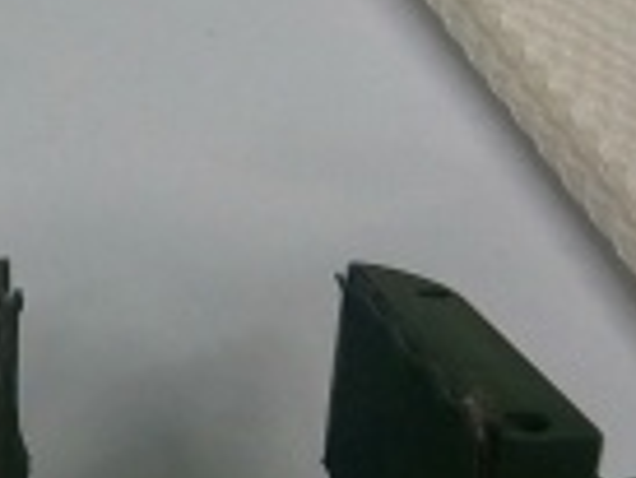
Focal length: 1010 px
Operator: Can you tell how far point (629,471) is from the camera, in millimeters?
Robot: About 136 mm.
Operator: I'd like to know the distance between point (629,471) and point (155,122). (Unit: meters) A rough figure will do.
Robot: About 0.08 m.
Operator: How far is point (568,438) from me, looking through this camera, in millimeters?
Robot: About 75 mm.
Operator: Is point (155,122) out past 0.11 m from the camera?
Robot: Yes.
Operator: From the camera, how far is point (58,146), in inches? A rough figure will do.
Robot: About 6 in.
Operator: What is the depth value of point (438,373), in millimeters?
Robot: About 82 mm.
